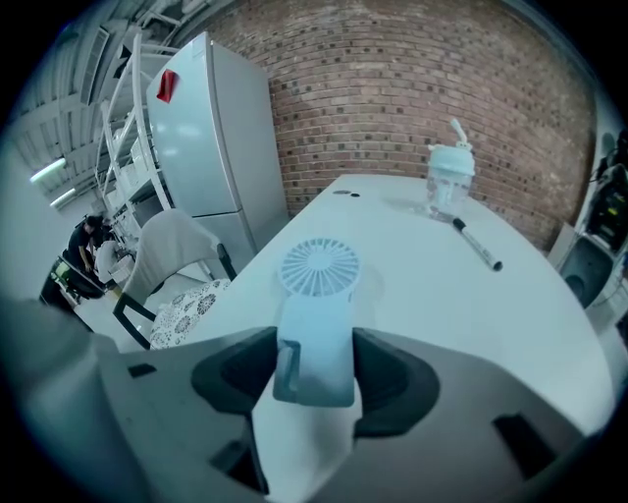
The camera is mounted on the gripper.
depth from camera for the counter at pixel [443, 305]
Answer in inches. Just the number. 4.6
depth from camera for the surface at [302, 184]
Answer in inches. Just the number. 41.7
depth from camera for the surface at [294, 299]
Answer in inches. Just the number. 4.2
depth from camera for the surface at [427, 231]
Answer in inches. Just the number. 9.0
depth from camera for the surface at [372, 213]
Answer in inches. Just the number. 11.9
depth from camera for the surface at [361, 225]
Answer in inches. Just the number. 10.3
